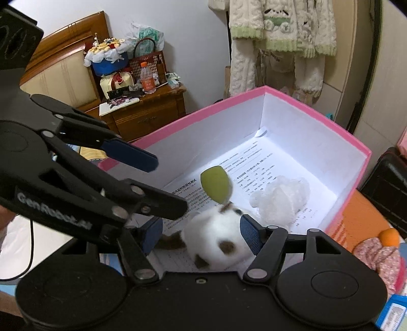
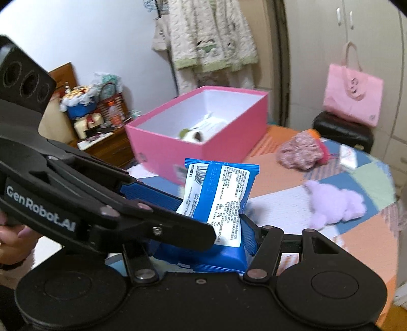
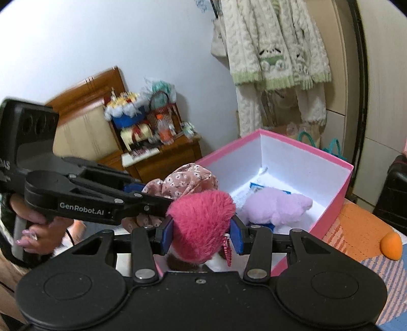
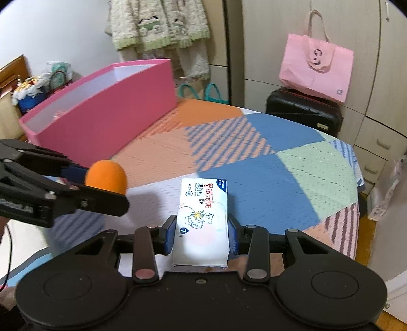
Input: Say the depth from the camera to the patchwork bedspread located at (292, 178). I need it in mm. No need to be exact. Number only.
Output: 221
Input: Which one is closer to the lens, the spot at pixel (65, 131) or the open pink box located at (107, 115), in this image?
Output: spot at pixel (65, 131)
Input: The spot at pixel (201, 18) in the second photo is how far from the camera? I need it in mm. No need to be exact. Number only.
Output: 748
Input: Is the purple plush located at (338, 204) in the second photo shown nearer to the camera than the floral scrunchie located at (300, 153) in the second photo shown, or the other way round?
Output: purple plush
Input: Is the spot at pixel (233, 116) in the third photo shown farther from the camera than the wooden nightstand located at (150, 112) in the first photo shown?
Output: Yes.
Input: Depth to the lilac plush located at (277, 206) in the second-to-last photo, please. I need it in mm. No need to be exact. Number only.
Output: 234
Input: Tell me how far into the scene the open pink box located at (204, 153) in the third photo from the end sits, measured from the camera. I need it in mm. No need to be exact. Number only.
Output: 267
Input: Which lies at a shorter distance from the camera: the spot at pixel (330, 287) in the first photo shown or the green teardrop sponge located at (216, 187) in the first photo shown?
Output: spot at pixel (330, 287) in the first photo shown
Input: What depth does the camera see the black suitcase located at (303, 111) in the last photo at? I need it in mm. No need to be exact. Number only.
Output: 663
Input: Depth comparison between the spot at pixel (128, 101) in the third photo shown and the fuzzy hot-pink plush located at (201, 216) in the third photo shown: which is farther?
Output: spot at pixel (128, 101) in the third photo shown
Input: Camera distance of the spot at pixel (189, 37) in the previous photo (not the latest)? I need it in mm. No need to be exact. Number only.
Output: 1036
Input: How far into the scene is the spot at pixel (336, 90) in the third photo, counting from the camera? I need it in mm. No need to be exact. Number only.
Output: 767
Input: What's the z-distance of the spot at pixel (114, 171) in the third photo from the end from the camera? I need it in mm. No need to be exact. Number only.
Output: 146
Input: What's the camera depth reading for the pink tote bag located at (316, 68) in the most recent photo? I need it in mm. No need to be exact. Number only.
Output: 580
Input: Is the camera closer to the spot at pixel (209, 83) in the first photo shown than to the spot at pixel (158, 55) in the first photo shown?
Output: No.
